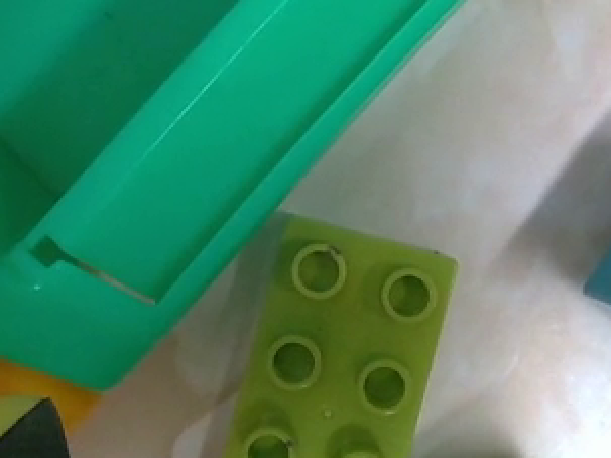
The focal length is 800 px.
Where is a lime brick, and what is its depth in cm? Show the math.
Pixel: (329, 412)
Edge pixels: (239, 390), (412, 436)
Size in the image = √((412 - 239)² + (436 - 390)²) = 179 px
True size ≈ 3.1 cm
Depth = focal length · true size / size in the image = 800 · 3.1 / 179 = 13.9 cm
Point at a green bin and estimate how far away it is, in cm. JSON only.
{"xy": [303, 65], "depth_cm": 11.2}
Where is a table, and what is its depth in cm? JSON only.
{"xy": [585, 126], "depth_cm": 15.3}
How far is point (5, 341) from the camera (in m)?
0.100
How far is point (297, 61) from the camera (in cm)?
11.1
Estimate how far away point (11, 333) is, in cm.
10.0
